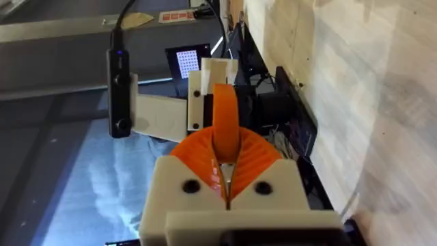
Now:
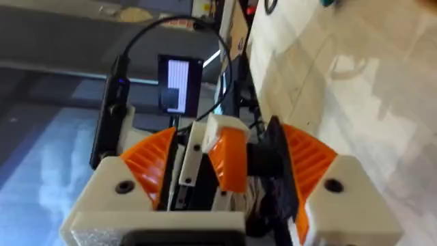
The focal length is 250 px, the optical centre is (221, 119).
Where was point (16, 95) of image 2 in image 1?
[50, 119]
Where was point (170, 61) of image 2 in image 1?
[178, 54]
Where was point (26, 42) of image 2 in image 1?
[47, 68]
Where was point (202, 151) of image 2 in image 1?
[202, 94]
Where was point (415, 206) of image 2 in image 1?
[409, 90]
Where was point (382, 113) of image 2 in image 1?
[366, 16]
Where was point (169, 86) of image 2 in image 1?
[183, 76]
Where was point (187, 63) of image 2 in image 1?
[194, 51]
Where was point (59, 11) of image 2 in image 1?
[68, 32]
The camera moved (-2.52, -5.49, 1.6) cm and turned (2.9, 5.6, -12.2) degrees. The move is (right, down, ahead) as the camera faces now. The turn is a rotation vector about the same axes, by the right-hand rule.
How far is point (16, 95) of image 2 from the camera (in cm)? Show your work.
Same point in image 1: (50, 119)
Lens distortion: small
With the camera's turn undone = (50, 119) rotated by (-2.9, -5.6, 12.2) degrees = (15, 91)
Disparity in y = 91 − 95 = -4 px, too small to triangulate
Estimated depth ≈ 286.0 cm
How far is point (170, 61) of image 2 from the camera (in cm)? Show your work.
Same point in image 1: (178, 54)
Lens distortion: small
With the camera's turn undone = (178, 54) rotated by (-2.9, -5.6, 12.2) degrees = (167, 56)
Disparity in y = 56 − 61 = -5 px, too small to triangulate
Estimated depth ≈ 195.7 cm
